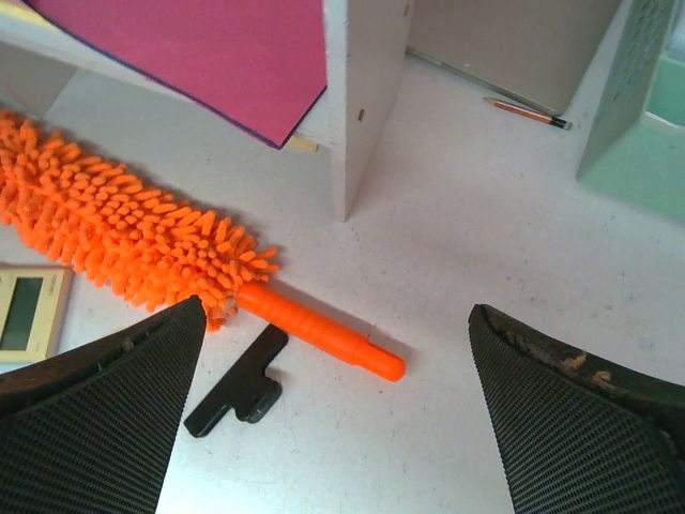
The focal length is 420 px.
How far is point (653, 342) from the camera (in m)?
0.340
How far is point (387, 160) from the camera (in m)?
0.394
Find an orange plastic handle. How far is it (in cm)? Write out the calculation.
Pixel: (284, 313)
Opposite edges: (240, 291), (404, 374)
Span in pixels = sqrt((404 - 240)^2 + (374 - 291)^2) = 184 px
Real span: about 13.9 cm
Depth = focal length * real span / span in pixels = 420 * 13.9 / 184 = 31.7 cm
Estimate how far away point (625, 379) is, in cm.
8.2
